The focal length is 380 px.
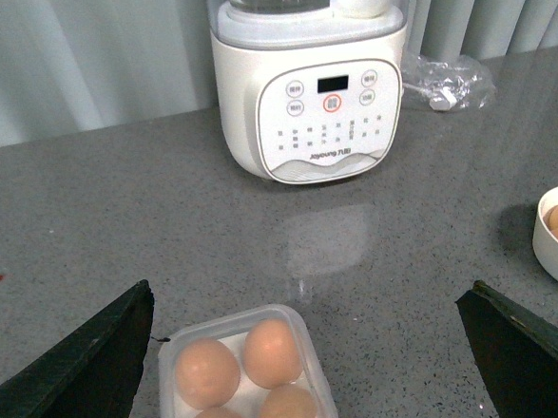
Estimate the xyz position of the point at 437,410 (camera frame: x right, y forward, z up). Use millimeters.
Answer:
(111, 263, -141)

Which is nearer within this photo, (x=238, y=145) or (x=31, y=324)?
(x=31, y=324)

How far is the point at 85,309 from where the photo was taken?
0.341m

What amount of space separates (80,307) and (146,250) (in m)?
0.083

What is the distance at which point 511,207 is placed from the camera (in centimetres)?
41.9

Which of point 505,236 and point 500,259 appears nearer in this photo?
point 500,259

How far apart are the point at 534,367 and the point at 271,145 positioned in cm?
33.8

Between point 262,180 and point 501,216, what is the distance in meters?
0.272

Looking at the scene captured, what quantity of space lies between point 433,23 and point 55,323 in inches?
28.49

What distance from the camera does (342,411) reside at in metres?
0.264

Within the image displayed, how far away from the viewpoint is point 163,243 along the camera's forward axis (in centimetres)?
40.1

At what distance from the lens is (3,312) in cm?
34.2

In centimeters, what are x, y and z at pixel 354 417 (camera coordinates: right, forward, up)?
(5.2, 26.1, -14.5)

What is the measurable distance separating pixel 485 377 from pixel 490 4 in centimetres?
78.0

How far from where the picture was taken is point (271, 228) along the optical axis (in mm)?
412

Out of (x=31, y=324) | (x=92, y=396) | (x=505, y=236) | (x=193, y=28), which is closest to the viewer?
(x=92, y=396)

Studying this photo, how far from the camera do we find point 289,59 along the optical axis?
0.352m

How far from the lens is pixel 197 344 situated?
0.240 m

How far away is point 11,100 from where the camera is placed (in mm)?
554

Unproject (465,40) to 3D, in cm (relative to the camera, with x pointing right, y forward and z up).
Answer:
(35.6, 73.1, 32.3)

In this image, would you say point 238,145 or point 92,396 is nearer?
point 92,396

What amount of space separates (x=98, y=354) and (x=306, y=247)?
323 mm

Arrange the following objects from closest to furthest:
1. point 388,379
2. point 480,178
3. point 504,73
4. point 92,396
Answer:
point 92,396, point 388,379, point 480,178, point 504,73
